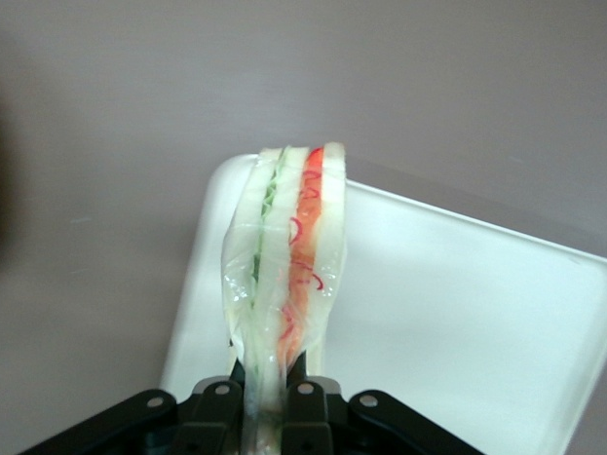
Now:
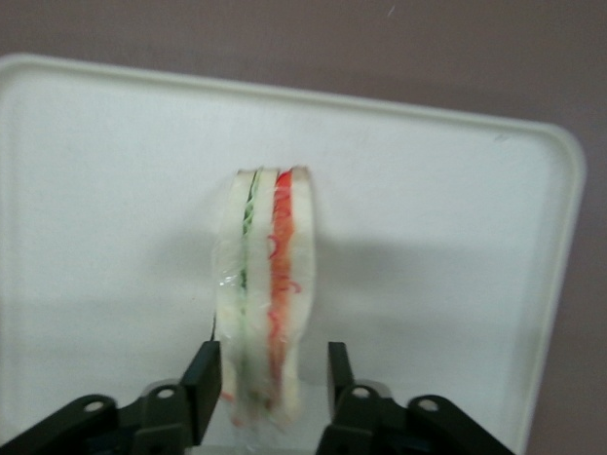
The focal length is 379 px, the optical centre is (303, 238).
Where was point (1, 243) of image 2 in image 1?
[204, 278]
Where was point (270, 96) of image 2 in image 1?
[417, 206]
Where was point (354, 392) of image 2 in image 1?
on the gripper
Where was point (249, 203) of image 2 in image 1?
moved
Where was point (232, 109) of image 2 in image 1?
[389, 210]
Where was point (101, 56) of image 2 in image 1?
hidden
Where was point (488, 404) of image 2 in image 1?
[525, 452]
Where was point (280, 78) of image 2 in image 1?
[427, 194]
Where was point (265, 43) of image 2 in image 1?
[422, 168]
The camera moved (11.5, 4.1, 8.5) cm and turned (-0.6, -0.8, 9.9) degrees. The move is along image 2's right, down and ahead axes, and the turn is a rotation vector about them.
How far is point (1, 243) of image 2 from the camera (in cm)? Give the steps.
In image 1: (204, 278)
Lens distortion: small
Without the rotation = (204, 278) rotated by (0.6, 0.8, -9.9) degrees = (218, 290)
Parallax in x = 218 - 1 = 217 px
Pixels from centre = 218 - 303 = -85 px
Depth = (focal length * move right - pixels from centre * move ahead) / parallax = (379 * 11.5 - (-85) * 8.5) / 217 = (4358.5 - (-722.5)) / 217 = 5081 / 217 = 23.4 cm
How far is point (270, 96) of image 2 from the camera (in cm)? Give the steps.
In image 1: (417, 206)
Lens distortion: small
Without the rotation = (417, 206) rotated by (0.6, 0.8, -9.9) degrees = (415, 182)
Parallax in x = 415 - 270 = 145 px
Pixels from centre = 415 - 303 = 112 px
Depth = (focal length * move right - pixels from centre * move ahead) / parallax = (379 * 11.5 - 112 * 8.5) / 145 = (4358.5 - 952) / 145 = 3406.5 / 145 = 23.5 cm
